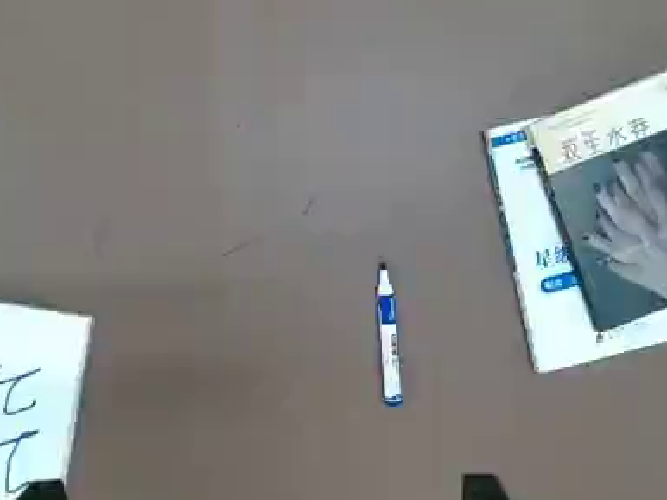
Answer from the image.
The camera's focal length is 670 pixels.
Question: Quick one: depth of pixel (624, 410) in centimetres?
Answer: 67.1 cm

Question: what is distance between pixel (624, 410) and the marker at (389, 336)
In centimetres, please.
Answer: 25.0 cm

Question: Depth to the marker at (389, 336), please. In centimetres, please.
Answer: 63.8 cm

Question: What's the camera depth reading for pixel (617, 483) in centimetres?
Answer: 67.7 cm

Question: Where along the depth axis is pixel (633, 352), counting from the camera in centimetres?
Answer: 66.7 cm

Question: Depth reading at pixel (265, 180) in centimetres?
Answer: 62.5 cm

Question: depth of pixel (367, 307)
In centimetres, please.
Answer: 64.3 cm

